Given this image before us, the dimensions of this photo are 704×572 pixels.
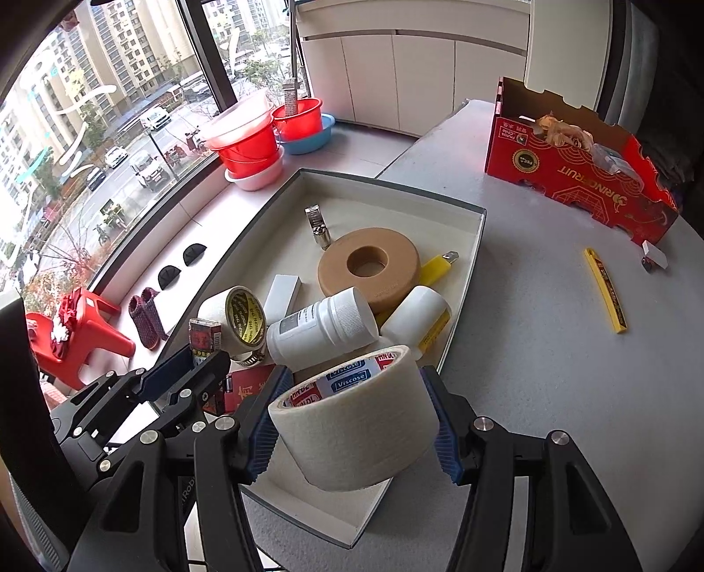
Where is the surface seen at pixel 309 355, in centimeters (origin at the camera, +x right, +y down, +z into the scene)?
(-2.9, 3.5, 17.2)

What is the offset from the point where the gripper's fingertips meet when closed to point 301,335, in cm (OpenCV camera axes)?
(-3.5, -1.4, 3.9)

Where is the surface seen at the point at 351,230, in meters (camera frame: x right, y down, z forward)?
(-0.003, -0.071, 0.265)

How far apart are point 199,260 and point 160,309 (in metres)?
0.212

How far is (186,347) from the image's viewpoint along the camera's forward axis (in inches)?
6.25

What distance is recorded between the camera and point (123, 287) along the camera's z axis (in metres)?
1.023

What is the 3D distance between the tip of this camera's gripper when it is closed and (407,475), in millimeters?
100

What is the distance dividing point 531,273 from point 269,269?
25.7 cm

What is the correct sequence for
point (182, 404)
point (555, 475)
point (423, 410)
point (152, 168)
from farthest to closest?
1. point (152, 168)
2. point (182, 404)
3. point (423, 410)
4. point (555, 475)

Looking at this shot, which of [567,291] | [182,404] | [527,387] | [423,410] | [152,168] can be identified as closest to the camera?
[423,410]

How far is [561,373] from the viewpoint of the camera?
17.5 centimetres

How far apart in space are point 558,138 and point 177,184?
5.028 feet

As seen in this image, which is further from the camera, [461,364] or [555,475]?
[461,364]

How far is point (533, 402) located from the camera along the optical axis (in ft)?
0.557

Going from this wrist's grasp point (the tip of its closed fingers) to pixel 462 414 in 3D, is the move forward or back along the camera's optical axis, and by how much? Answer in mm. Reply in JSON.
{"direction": "back", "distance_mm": 49}

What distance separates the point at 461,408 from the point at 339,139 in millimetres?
1587

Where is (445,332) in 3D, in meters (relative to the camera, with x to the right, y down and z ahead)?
(0.068, 0.024, 0.197)

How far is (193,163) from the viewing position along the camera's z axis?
115.4cm

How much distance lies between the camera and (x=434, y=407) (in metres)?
0.085

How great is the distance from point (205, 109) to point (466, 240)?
59.91 inches

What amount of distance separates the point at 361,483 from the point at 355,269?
18.1 centimetres

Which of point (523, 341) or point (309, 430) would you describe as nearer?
point (309, 430)

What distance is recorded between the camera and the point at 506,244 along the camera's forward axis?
24.1 cm

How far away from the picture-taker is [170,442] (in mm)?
68

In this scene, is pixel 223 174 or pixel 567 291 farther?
pixel 223 174

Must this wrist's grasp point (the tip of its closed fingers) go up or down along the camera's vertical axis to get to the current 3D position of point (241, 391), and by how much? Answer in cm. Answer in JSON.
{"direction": "down", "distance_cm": 3.4}

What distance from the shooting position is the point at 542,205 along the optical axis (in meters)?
0.262
